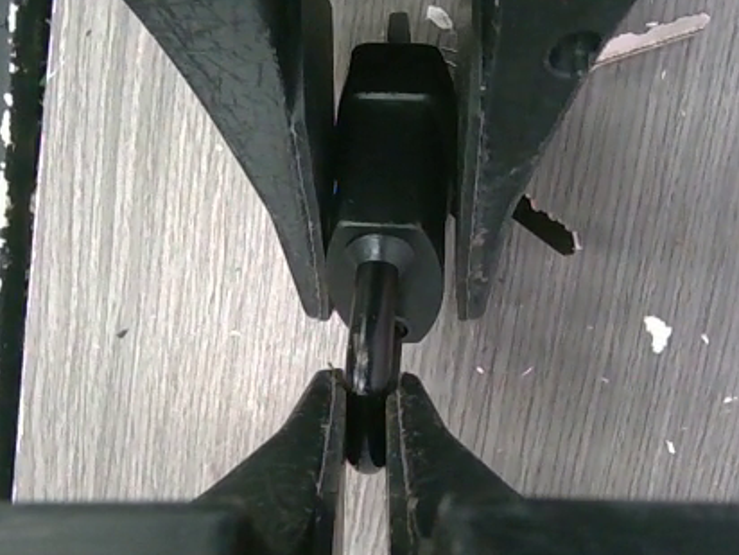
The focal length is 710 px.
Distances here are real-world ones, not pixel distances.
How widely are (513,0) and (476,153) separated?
3.3 centimetres

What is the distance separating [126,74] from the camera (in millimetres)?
207

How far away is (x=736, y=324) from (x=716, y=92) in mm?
60

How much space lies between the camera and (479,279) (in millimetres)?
149

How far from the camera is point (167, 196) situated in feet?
0.687

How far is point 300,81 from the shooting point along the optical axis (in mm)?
114

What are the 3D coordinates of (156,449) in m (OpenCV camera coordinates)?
(-0.067, 0.054, 0.220)

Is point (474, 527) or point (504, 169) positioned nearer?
point (474, 527)

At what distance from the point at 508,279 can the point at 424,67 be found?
66mm

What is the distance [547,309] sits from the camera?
19.2cm

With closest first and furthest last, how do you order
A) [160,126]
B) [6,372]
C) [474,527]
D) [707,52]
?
[474,527]
[707,52]
[160,126]
[6,372]

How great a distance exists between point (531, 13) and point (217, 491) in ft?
0.235

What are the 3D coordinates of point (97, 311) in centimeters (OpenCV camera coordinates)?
(-8.4, 1.1, 21.8)

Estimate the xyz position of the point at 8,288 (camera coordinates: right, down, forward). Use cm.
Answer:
(-11.5, 0.3, 22.4)

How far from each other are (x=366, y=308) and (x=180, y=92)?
0.341 ft

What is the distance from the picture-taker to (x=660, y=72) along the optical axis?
18.0cm

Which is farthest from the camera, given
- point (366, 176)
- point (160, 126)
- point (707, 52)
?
point (160, 126)

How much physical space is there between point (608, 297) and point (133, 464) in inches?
6.03

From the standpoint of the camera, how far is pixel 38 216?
0.218 meters

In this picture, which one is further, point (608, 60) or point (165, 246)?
point (165, 246)

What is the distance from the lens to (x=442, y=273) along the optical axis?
149 millimetres

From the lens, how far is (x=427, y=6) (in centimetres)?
18.9

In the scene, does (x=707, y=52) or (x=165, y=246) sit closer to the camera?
(x=707, y=52)
